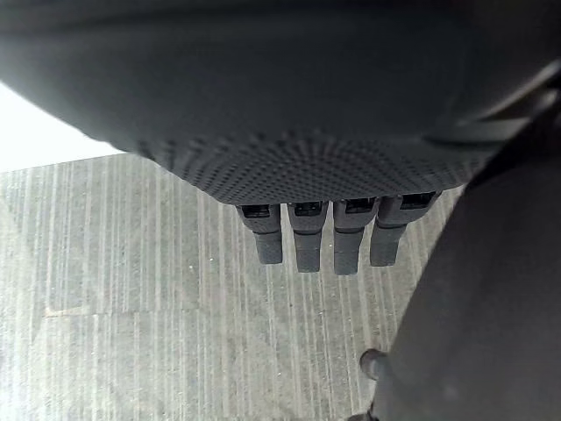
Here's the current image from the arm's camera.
Q1. Is the distance from the camera to the spot at pixel [367, 380] greater than the distance to the spot at pixel [423, 348]?
A1. Yes

Q2. Tell me the distance from the camera to the spot at pixel [183, 403].
A2. Approximately 50.4 cm

Q3. between the spot at pixel [369, 332] and the spot at pixel [262, 153] which is further from camera
A3. The spot at pixel [369, 332]

